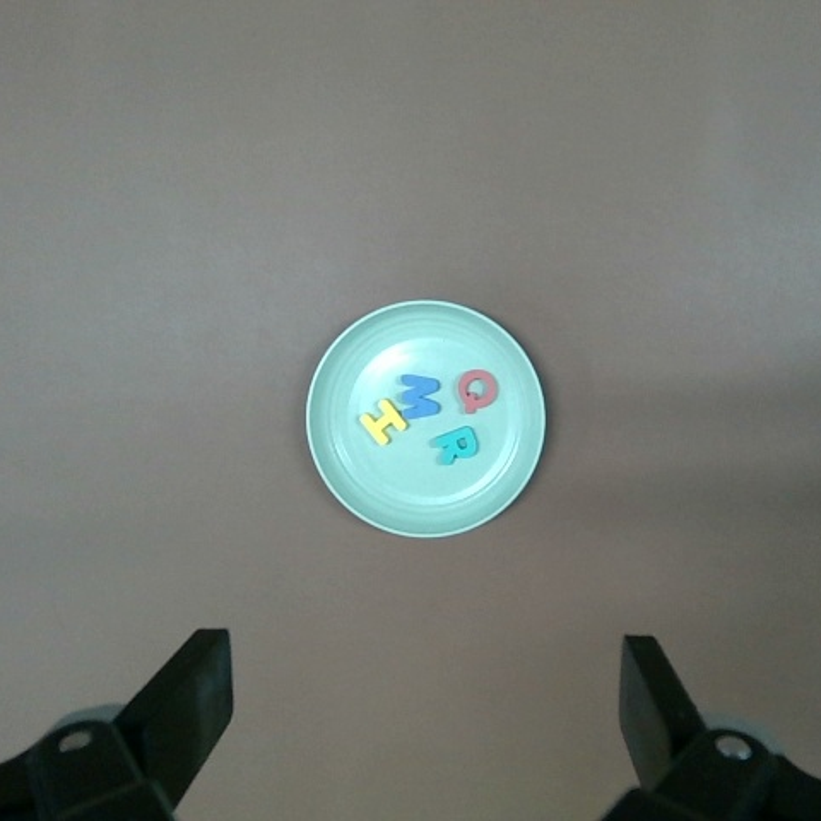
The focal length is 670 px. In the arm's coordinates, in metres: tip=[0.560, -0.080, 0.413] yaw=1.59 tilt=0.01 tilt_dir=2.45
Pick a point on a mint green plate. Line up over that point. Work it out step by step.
Mint green plate: pixel (450, 466)
Going straight down, the gripper lands at: (455, 451)
Error right in the image ≈ -0.004 m
Error up in the image ≈ -0.013 m
Image right, in the arm's axes = (cos(yaw), sin(yaw)) = (cos(1.59), sin(1.59)) = (-0.019, 1.000)
Image up, in the arm's axes = (-sin(yaw), cos(yaw)) = (-1.000, -0.019)
Move = error right × image right + error up × image up = -0.004 × (-0.019, 1.000) + (-0.013) × (-1.000, -0.019) = (0.013, -0.004) m
New position = tip + move = (0.560, -0.080) + (0.013, -0.004) = (0.573, -0.084) m
Distance to move = √(0.013² + (-0.004)²) = 0.014 m
Lined up before the move (within 0.02 m)? 0.014 < 0.02, so yes
